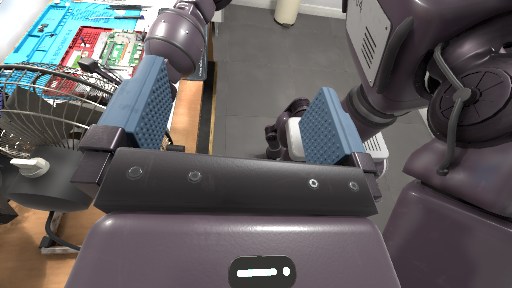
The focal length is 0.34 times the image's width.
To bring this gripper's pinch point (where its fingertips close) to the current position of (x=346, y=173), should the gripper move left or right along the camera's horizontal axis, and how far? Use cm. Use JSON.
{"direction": "right", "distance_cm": 4.5}

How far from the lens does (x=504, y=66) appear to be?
174 millimetres

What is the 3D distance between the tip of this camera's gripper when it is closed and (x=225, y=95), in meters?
1.48

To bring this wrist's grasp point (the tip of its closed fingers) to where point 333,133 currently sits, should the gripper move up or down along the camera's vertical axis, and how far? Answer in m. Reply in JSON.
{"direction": "down", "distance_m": 0.027}

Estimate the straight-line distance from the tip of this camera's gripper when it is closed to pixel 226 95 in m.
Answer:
1.48

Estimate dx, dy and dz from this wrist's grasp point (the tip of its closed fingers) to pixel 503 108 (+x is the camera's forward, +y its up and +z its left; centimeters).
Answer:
(4.1, 0.0, -23.0)

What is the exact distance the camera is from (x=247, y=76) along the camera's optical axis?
1672 mm

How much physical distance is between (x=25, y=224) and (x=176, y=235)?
56.9 centimetres

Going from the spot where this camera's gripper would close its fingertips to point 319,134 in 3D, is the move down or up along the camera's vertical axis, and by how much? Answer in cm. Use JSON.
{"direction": "down", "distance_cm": 2.6}

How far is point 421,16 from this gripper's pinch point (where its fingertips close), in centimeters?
24.2

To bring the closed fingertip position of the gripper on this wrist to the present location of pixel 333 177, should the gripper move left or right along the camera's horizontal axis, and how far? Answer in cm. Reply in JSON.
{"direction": "right", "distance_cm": 3.9}

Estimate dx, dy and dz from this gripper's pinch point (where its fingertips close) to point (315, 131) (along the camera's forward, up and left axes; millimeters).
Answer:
(-5, -24, -47)

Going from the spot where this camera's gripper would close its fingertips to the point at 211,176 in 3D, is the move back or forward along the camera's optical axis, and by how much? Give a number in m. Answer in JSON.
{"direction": "back", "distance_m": 0.064}

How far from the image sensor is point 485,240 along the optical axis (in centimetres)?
17.3

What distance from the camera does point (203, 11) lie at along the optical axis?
0.48 meters

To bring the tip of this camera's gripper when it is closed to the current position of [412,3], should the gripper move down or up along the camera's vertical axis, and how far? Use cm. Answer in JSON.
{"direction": "up", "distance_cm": 13.0}

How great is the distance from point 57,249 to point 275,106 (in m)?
1.42

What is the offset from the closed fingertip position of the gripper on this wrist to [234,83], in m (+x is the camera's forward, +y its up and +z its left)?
(1.486, 0.490, 0.178)

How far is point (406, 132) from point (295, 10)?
161.5cm

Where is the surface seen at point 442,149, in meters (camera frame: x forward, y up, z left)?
(0.219, -0.006, -0.219)
